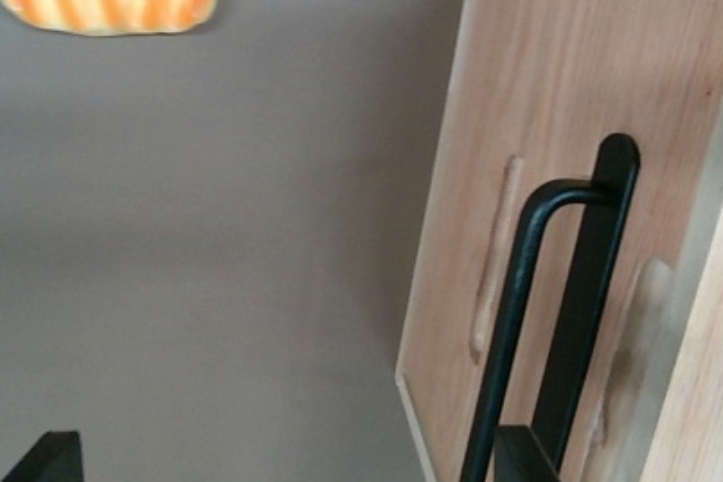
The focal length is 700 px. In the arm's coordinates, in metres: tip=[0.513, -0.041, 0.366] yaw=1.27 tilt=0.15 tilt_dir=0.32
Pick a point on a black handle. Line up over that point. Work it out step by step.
Black handle: pixel (605, 195)
Spot straight below the gripper: (273, 113)
Gap right in the picture ~ 0.126 m
Gap up in the picture ~ 0.014 m, after correcting for the viewing angle (in raw pixels, the point is below the landing spot)
Picture right, in the arm's axes = (cos(yaw), sin(yaw)) = (cos(1.27), sin(1.27)) = (0.296, 0.955)
Picture up, in the arm's axes = (-sin(yaw), cos(yaw)) = (-0.955, 0.296)
Move = gap right * picture right + gap up * picture up = 0.126 * (0.296, 0.955) + 0.014 * (-0.955, 0.296) = (0.024, 0.124) m
Goal = tip + move = (0.513, -0.041) + (0.024, 0.124) = (0.537, 0.083) m
Distance to move = sqrt(0.024**2 + 0.124**2) = 0.126 m
Lined up already (within 0.02 m)? 0.126 >= 0.02, so no
